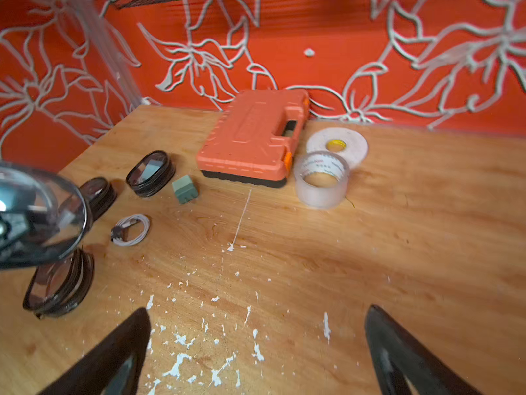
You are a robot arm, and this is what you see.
> Fingertips to the teal plug at (185, 191), what's the distance (m)?
About 0.371 metres.
> Tell me the sideways offset of the orange plastic case at (247, 152) relative to the end effector. (in m)
Left 0.026 metres.
> By how much should the gripper move forward to bring its tips level with the orange plastic case at (247, 152) (m)?
About 0.354 metres.
